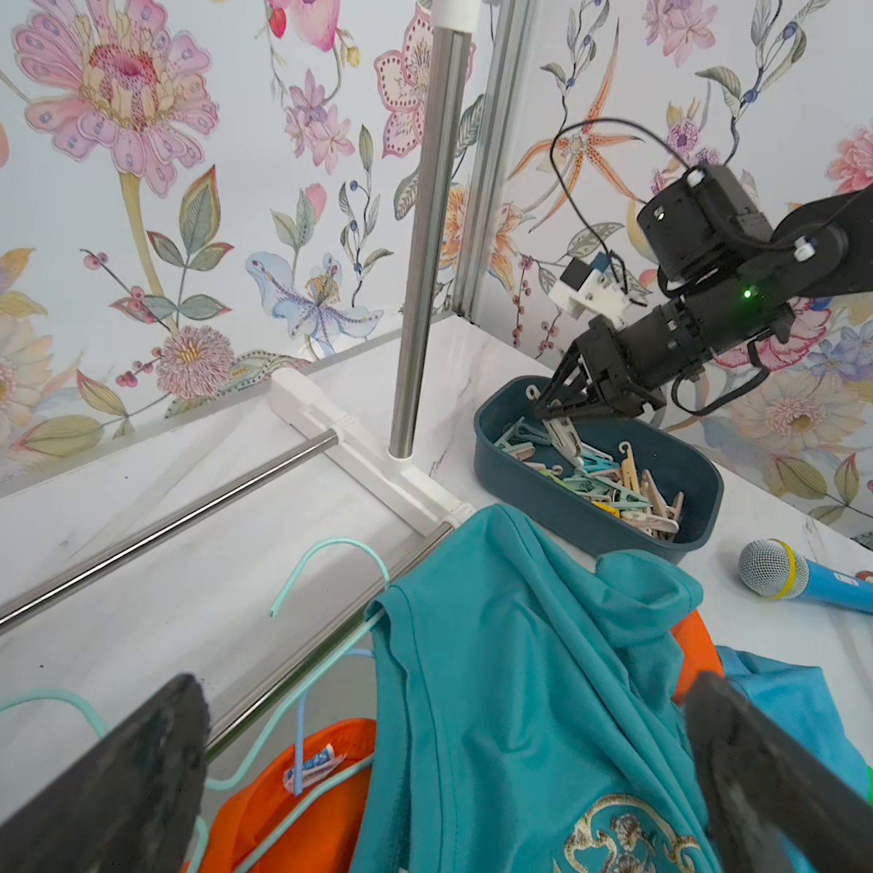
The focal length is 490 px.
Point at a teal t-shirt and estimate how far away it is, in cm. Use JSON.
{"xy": [535, 762], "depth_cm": 22.0}
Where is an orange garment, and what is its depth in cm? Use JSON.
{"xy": [326, 844], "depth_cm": 20.0}
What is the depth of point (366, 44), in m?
0.542
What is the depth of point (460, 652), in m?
0.262
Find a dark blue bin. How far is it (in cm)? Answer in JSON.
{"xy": [666, 456], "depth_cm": 53.8}
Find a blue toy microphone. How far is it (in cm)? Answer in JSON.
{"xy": [782, 574], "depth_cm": 44.5}
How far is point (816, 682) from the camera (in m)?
0.285
